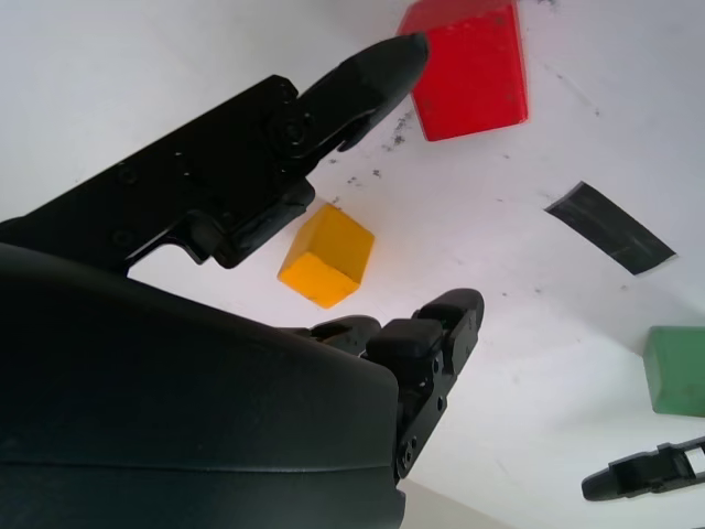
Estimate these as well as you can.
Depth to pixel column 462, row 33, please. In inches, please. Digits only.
6.6
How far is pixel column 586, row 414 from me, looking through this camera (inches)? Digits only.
17.0
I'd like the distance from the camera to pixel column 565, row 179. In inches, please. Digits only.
10.2
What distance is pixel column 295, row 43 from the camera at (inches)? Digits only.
9.3
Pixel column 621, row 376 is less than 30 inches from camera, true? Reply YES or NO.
YES
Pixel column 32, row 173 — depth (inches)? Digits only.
15.2
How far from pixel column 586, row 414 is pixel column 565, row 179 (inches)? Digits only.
11.2
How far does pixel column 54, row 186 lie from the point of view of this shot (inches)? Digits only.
15.3
